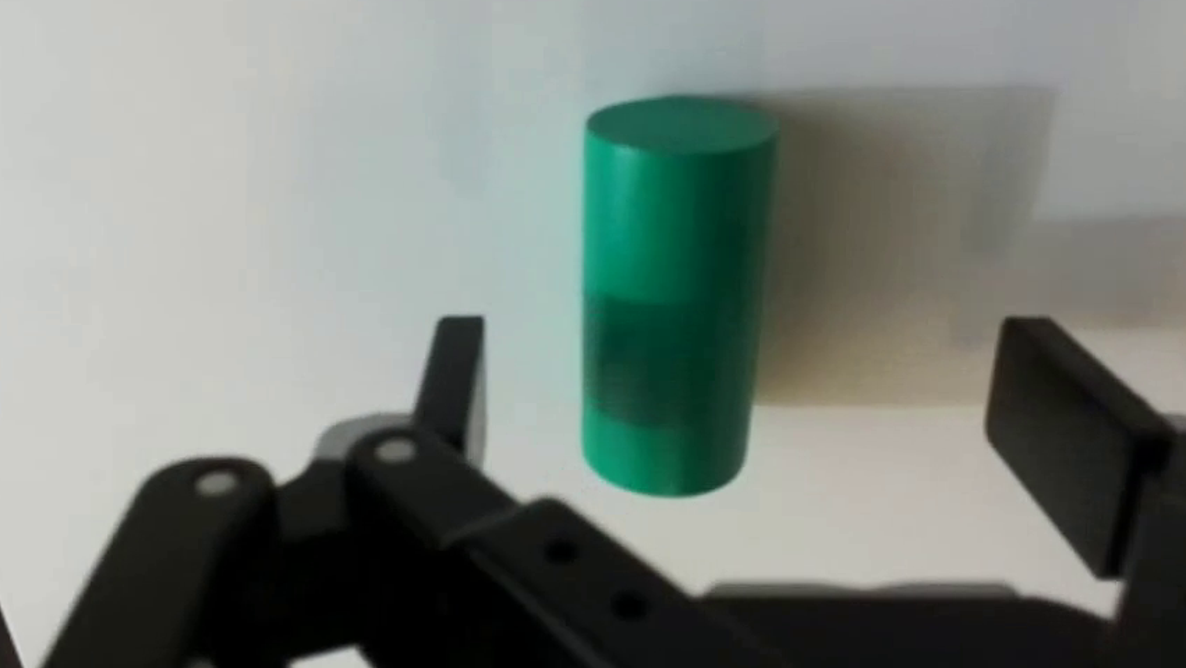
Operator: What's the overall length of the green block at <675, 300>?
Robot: Looks like 6.4 centimetres.
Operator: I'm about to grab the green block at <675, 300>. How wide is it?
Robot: Probably around 2.8 centimetres.
